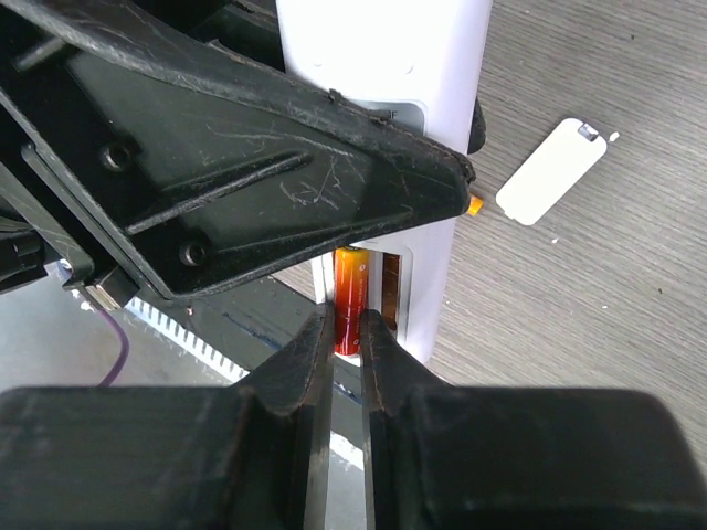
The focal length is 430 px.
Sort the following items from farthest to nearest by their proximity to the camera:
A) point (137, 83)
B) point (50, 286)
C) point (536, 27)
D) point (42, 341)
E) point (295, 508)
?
point (42, 341) > point (50, 286) > point (536, 27) > point (137, 83) > point (295, 508)

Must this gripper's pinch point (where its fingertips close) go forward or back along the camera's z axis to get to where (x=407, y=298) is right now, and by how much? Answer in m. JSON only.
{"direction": "back", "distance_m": 0.021}

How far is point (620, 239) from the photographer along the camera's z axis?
0.234 meters

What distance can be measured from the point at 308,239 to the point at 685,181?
0.209 metres

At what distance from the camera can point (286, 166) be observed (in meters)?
0.095

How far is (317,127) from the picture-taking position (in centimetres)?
8.7

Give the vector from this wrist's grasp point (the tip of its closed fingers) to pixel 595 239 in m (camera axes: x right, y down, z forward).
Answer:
(0.137, -0.032, 0.089)

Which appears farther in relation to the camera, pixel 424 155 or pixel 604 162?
pixel 604 162

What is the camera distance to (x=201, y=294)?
0.113 metres

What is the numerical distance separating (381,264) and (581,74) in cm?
16.5

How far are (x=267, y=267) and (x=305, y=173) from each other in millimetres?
26

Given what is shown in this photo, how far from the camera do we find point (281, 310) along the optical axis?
0.349 metres

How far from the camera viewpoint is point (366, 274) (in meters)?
0.131

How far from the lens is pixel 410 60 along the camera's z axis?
8.2 centimetres

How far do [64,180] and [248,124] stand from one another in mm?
43

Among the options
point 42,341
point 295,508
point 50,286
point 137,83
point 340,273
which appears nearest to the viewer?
point 295,508

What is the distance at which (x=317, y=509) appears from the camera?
0.272 feet

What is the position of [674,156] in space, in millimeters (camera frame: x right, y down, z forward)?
(158, -54, 211)

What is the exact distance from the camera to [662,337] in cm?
24.3

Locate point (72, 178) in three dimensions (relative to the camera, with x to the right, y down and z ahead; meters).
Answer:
(-0.061, -0.019, 0.093)

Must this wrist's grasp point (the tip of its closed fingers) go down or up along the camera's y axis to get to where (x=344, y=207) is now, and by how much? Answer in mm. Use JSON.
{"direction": "up", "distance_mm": 31}

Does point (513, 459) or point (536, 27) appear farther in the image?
point (536, 27)

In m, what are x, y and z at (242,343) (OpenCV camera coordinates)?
(-0.099, 0.069, 0.378)

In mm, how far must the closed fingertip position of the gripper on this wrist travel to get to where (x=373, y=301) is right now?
15

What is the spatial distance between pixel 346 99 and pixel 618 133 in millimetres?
189

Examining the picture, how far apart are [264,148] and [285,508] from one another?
0.226 ft
